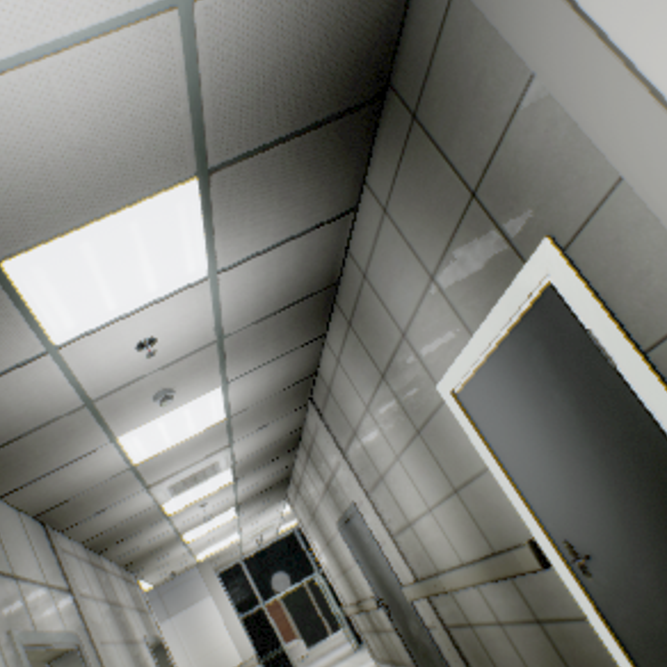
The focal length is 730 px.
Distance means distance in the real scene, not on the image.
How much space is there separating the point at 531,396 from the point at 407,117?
1475mm

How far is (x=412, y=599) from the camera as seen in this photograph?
7.84m

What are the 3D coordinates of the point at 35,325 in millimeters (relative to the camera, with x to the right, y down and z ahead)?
(-1551, -42, 3644)

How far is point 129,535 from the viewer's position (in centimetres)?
922

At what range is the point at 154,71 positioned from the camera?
2588mm

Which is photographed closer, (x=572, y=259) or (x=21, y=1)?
(x=21, y=1)

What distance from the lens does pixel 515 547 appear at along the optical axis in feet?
15.2

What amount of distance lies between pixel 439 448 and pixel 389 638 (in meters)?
6.37

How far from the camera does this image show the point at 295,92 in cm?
316

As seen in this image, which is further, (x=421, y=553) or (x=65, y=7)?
(x=421, y=553)

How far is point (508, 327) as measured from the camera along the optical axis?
11.8 ft

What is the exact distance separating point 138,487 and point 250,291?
11.9 ft

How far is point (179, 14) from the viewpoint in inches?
96.4

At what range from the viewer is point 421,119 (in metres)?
3.43

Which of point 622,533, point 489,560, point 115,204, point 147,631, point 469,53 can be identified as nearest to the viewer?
point 469,53

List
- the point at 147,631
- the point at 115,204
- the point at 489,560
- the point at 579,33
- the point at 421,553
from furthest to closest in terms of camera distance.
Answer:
the point at 147,631
the point at 421,553
the point at 489,560
the point at 115,204
the point at 579,33

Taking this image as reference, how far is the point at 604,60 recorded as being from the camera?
2.30 m

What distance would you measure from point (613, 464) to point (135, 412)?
3488mm

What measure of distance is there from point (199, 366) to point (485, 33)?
333cm

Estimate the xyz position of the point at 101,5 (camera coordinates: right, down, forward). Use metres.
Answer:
(-0.73, -1.03, 2.22)

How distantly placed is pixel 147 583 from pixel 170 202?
1228 cm

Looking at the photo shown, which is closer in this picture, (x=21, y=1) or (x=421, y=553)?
(x=21, y=1)

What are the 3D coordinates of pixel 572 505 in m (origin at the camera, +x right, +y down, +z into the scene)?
(1.18, 0.87, 3.82)
